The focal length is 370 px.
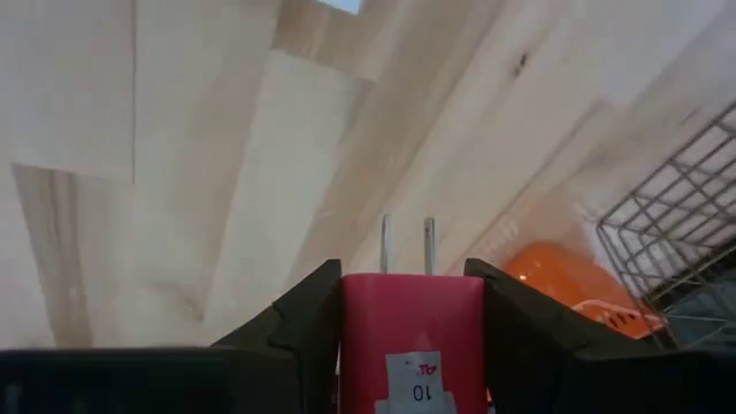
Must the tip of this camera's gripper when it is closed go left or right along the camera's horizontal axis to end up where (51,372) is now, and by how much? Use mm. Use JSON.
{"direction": "left", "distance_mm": 41}

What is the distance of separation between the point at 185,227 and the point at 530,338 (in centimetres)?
17.8

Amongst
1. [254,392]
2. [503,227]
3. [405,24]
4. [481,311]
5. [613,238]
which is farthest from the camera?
[613,238]

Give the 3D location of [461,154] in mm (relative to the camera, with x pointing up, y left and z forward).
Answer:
(28, -48, 192)

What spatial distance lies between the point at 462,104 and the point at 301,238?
0.373ft

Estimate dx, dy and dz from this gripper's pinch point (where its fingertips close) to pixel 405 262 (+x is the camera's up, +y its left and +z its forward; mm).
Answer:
(-18, -14, 144)

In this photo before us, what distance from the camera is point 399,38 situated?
14.5 centimetres

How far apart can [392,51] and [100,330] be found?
25.5cm

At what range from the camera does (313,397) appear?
7.0cm

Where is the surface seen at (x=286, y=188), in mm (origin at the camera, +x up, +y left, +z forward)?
(11, 41, 188)

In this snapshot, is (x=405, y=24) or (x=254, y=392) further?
(x=405, y=24)

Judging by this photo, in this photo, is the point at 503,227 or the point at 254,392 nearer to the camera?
the point at 254,392

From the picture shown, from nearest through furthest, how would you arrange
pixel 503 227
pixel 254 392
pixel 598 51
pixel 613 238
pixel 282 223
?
pixel 254 392, pixel 598 51, pixel 282 223, pixel 503 227, pixel 613 238

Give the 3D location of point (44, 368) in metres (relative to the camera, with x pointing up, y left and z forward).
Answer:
(-0.015, 0.031, 0.036)

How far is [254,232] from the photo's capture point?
0.206 metres

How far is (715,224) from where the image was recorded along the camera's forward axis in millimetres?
288

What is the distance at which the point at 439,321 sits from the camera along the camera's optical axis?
0.267 feet

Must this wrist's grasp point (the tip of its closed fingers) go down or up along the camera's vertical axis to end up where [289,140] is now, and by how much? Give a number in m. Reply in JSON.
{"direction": "up", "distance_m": 0.049}

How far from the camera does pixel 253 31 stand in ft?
0.438

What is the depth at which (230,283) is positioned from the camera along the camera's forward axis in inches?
9.20

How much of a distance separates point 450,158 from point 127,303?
0.699 ft

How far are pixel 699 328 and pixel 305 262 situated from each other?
40.7 cm

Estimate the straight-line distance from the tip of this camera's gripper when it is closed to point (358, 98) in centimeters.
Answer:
8.4

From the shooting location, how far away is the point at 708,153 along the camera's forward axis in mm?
227

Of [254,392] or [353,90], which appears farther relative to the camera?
[353,90]

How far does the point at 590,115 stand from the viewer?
0.189 meters

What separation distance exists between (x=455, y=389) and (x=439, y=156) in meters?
0.131
